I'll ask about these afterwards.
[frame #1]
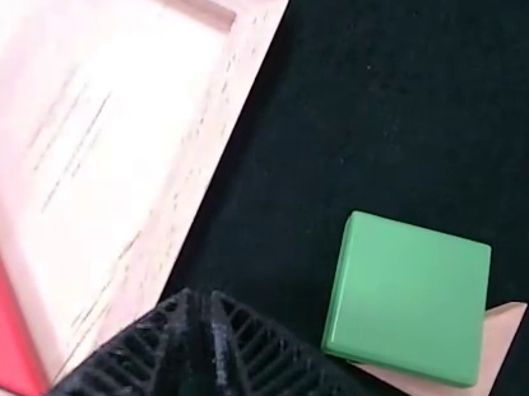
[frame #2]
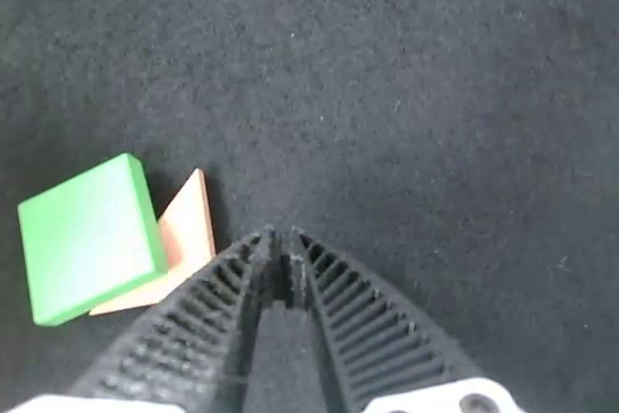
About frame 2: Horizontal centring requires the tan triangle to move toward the right.
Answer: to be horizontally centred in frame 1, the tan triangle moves left.
